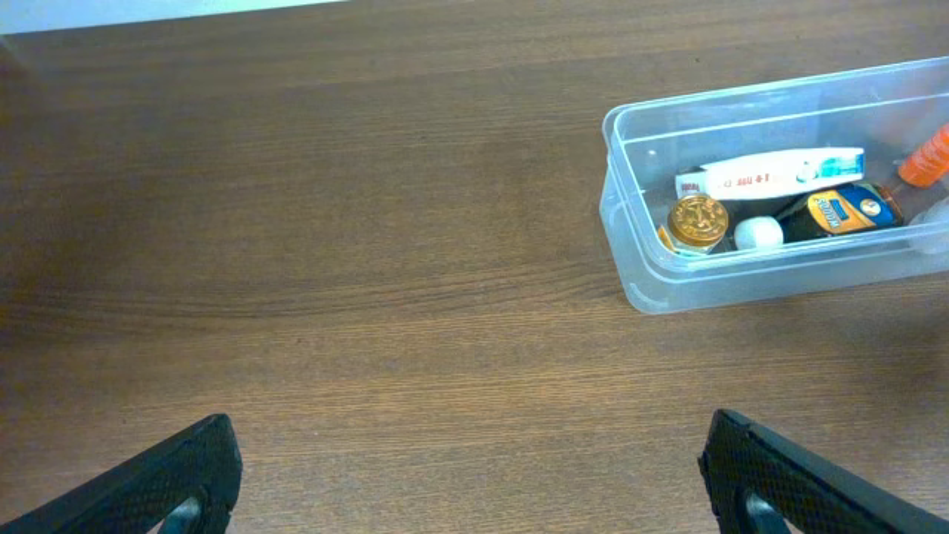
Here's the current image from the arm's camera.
### Looking down from my wrist, is the container near (875, 109) off to my left? (Y/N)
N

### In the wrist-mounted camera's picture, how far above or below the tool's aim does the container near (875, 109) appear?
up by 21 mm

### Measured only along the gripper's pointing direction, how far away from the fingertips is the container near (875, 109)?
about 317 mm

